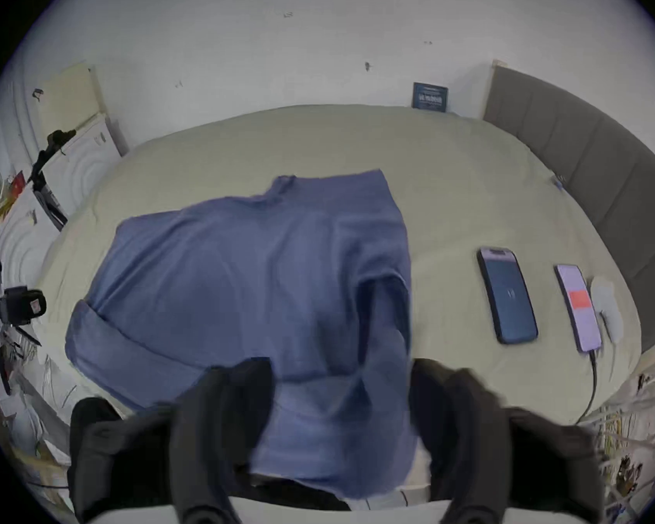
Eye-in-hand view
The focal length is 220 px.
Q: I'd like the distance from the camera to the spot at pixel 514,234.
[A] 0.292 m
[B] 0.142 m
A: [A]
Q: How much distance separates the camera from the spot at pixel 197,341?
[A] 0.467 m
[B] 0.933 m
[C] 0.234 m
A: [C]
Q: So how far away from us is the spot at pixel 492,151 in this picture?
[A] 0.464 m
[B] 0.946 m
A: [A]
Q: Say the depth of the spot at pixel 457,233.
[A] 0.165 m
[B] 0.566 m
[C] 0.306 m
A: [C]
